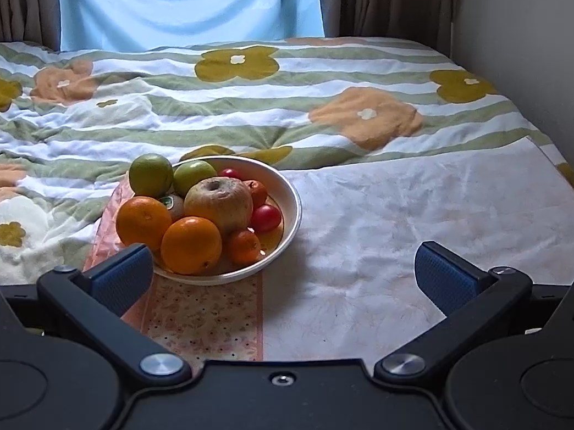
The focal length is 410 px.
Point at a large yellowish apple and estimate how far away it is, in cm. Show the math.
Pixel: (222, 199)
Edges: (192, 186), (250, 218)
Size in pixels = sqrt((250 - 192)**2 + (218 - 186)**2) = 66 px
Real size ~ 6.9 cm
Distance from the camera = focal length * real size / size in pixels = 410 * 6.9 / 66 = 42.9 cm
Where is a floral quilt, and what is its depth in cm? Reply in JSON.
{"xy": [5, 147], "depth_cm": 92.4}
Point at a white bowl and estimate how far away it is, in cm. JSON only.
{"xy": [283, 194], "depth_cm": 48.0}
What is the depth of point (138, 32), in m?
1.62
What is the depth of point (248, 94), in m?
1.13
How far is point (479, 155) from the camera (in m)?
0.58
